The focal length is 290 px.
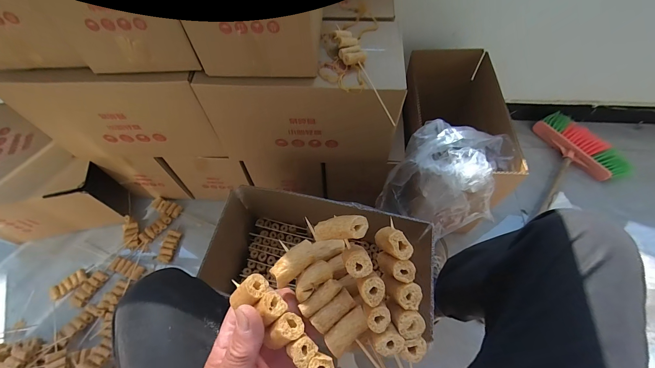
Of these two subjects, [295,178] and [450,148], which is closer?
[450,148]

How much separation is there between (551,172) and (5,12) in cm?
135.0

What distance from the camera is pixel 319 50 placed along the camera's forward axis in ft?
1.685

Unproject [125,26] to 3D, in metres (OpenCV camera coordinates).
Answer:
(-0.301, -0.236, 0.437)

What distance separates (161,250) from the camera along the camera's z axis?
0.817 meters

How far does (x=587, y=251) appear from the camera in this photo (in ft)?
1.047

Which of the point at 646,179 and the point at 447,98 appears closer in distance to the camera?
the point at 447,98

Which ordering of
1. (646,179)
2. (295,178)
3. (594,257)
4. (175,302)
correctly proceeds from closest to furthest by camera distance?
(594,257) → (175,302) → (295,178) → (646,179)

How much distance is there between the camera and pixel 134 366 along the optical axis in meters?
0.339

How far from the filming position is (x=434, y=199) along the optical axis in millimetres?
606

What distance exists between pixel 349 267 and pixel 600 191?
1126 mm

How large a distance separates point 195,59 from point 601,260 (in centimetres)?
61.1

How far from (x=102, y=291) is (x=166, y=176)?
1.119ft

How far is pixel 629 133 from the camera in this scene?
3.486ft

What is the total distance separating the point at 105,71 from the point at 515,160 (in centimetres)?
78.9

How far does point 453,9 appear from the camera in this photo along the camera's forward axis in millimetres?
1217

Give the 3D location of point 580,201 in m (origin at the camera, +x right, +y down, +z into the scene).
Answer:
(0.831, 0.057, 0.961)

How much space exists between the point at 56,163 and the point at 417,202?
914 millimetres

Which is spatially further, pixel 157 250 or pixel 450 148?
pixel 157 250

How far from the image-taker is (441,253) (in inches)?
30.76

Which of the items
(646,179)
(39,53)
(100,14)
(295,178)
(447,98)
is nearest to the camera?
(100,14)

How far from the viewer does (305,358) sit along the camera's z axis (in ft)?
0.677

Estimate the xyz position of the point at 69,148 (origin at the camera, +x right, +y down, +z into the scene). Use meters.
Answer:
(-0.607, -0.084, 0.689)
